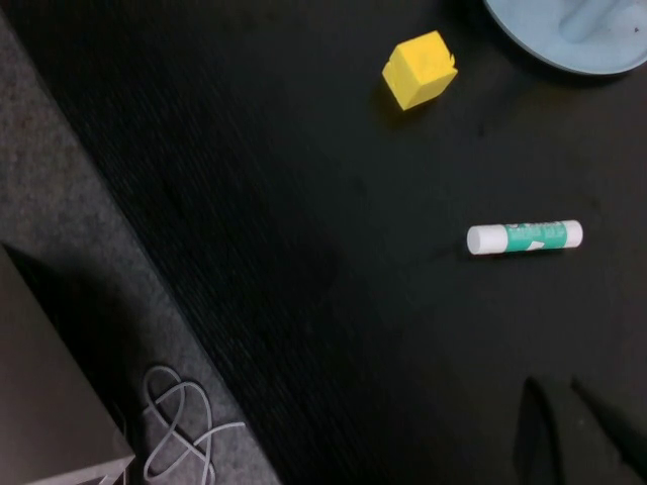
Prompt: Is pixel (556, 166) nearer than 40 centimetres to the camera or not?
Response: No.

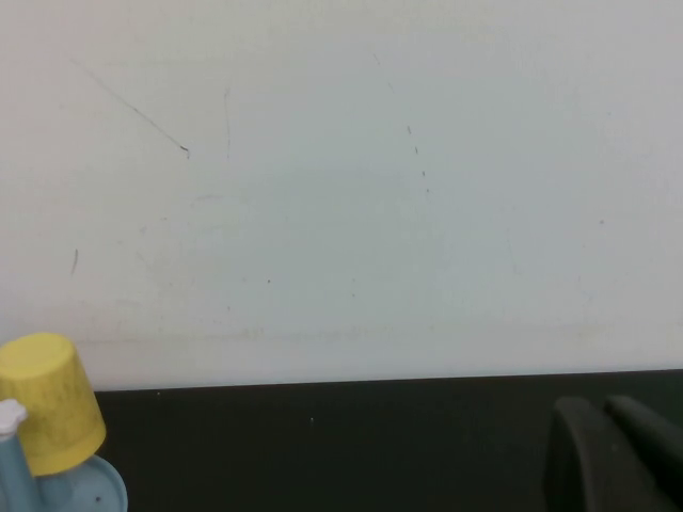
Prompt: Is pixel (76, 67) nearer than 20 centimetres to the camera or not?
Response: No.

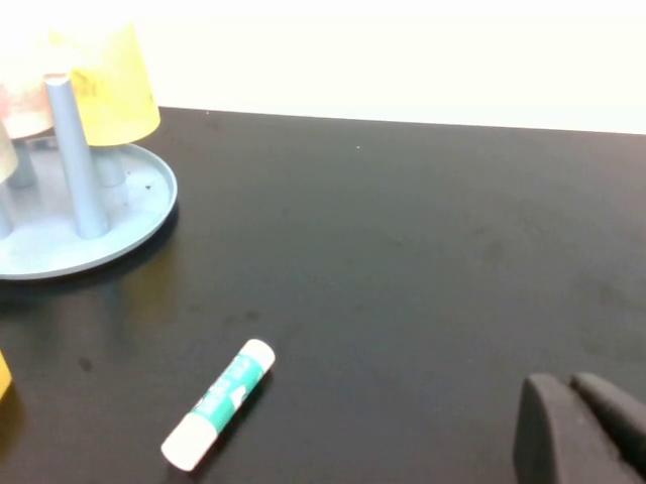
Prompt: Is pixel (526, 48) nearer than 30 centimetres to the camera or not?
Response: No.

